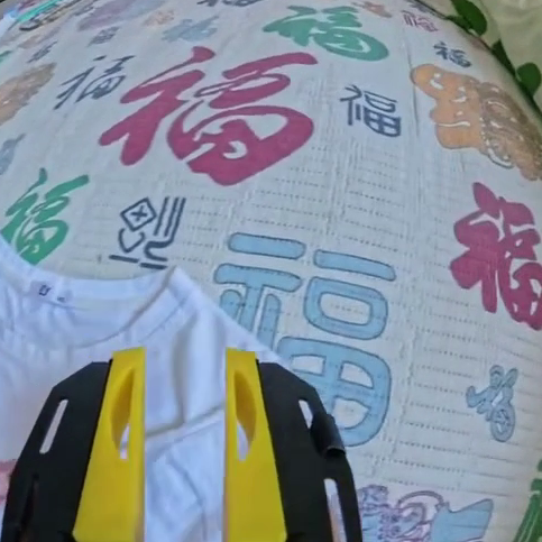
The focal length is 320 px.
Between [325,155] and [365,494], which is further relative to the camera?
[325,155]

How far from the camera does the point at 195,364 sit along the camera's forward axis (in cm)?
20.2

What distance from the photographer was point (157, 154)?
0.896 feet

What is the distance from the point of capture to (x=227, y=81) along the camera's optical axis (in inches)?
12.36

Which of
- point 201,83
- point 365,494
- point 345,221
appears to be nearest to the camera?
point 365,494

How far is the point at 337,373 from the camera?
0.20 meters

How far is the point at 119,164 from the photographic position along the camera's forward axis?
271 millimetres

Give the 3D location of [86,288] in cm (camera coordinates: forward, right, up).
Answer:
(22.2, -14.3, -0.8)

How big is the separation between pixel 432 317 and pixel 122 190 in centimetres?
26.7

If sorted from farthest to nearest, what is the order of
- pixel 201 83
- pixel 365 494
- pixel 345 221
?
pixel 201 83, pixel 345 221, pixel 365 494

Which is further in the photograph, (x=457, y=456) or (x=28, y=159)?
(x=28, y=159)

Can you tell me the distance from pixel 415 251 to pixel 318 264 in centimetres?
8.0

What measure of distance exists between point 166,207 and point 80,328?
0.392 ft

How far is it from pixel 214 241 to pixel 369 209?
123 millimetres

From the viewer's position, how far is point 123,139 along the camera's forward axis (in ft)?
0.93

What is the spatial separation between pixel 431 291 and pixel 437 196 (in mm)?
87

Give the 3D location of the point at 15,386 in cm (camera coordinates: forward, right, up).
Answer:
(18.9, -20.9, -8.6)

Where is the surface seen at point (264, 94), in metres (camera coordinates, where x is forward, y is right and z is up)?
(0.302, 0.002, 0.175)

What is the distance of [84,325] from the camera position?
0.21m

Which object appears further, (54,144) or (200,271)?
(54,144)

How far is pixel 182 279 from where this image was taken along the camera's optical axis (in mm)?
224

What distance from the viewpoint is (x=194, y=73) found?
0.32 metres

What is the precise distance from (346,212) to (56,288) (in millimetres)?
240
